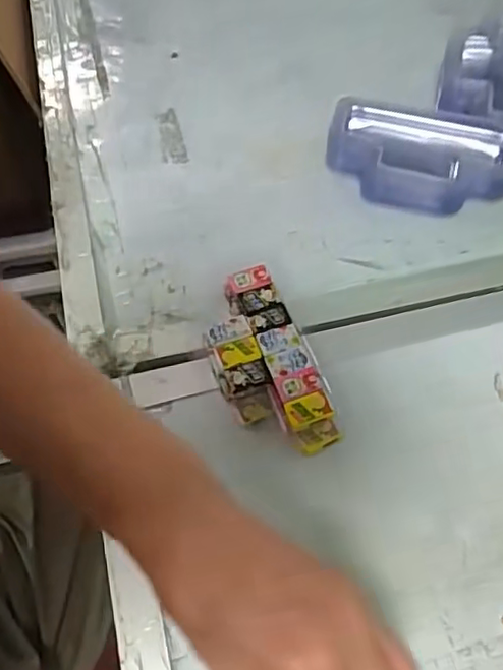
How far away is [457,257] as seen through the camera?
0.445 m

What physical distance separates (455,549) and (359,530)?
52mm

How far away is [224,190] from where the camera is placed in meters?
0.488

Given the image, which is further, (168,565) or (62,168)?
(62,168)

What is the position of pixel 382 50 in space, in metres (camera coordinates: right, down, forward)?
(0.131, -0.281, 0.644)

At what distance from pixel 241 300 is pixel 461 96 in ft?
0.864

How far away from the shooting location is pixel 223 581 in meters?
0.217

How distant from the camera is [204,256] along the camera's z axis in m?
0.447

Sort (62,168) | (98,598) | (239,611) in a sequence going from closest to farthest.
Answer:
(239,611)
(98,598)
(62,168)

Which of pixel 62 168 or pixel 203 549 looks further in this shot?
pixel 62 168

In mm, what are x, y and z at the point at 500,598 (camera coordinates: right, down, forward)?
(130, 137, 305)

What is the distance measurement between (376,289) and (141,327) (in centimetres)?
16.3

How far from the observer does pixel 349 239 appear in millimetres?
457

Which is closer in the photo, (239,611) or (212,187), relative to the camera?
(239,611)

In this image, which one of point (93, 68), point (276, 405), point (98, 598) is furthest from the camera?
point (93, 68)

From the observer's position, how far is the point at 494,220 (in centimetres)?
46.4

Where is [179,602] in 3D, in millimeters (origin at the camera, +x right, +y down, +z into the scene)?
(-26, 98, 216)

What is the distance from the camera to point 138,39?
2.025ft

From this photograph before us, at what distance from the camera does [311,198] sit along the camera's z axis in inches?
18.99

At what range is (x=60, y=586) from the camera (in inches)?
17.17

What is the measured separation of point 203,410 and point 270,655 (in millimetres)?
189

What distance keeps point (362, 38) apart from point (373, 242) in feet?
0.977

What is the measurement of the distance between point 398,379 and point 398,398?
1.3 centimetres
